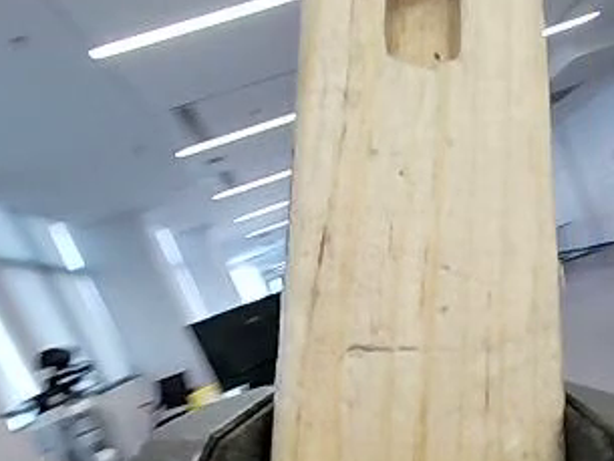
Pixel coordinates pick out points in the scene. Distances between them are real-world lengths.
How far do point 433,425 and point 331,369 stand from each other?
0.051 feet

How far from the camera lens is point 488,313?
0.267 feet

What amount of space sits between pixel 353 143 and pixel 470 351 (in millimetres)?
35

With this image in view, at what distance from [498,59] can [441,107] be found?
0.50 inches

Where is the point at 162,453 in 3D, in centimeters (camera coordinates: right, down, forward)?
(-1.7, 2.6, 7.1)

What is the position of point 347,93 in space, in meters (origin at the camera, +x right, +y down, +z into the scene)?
(0.006, -0.020, 0.097)

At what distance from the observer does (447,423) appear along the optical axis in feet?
0.25

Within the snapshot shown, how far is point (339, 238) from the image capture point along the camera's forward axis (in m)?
0.09

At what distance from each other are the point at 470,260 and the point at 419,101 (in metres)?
0.03

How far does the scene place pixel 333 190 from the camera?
0.298 ft

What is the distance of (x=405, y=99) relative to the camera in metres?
0.10

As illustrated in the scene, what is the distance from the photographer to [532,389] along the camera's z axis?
0.08m

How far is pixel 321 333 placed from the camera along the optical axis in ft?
0.27

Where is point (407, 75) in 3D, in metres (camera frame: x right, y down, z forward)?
(0.015, -0.023, 0.098)

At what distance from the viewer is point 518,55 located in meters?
0.10

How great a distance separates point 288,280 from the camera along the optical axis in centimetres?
8.7

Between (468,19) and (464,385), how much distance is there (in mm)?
58
